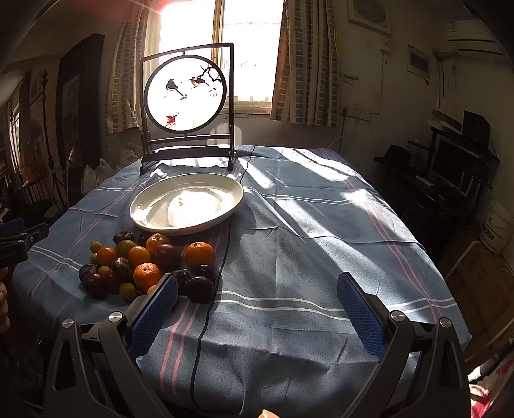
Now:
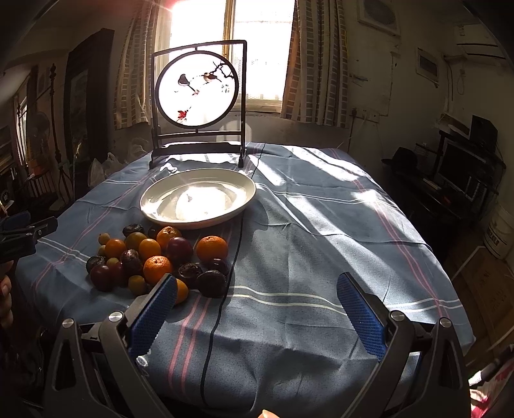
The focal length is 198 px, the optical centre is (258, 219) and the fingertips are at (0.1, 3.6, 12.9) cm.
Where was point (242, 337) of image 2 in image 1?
[228, 342]
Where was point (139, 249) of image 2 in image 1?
[128, 257]
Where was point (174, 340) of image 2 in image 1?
[164, 346]
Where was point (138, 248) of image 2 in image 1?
[128, 256]
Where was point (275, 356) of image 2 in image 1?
[262, 361]
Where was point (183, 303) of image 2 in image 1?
[172, 308]
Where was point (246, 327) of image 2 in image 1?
[233, 332]
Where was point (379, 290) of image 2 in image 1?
[369, 291]
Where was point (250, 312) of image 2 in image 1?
[237, 317]
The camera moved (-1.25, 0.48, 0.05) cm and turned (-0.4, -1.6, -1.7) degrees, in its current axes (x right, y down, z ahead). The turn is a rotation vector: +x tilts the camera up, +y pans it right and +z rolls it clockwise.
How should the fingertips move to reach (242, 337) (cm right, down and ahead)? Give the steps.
In image 1: (228, 342)
Lens distortion: too large to triangulate
Depth by eye ≈ 17.1 cm
Right of the camera ≈ -1.7 cm
Down from the camera ≈ 11.7 cm
Offset = (right, down, depth) - fingertips = (-1.7, 11.7, 17.1) - (0.1, 3.6, 12.9) = (-1.8, 8.1, 4.2) cm
Between the fingers? no
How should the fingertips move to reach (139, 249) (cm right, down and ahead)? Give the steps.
In image 1: (128, 257)
Lens distortion: too large to triangulate
Depth by eye ≈ 25.9 cm
Right of the camera ≈ -18.1 cm
Down from the camera ≈ 4.7 cm
Offset = (right, down, depth) - fingertips = (-18.1, 4.7, 25.9) - (0.1, 3.6, 12.9) = (-18.2, 1.1, 13.0) cm
Between the fingers? no
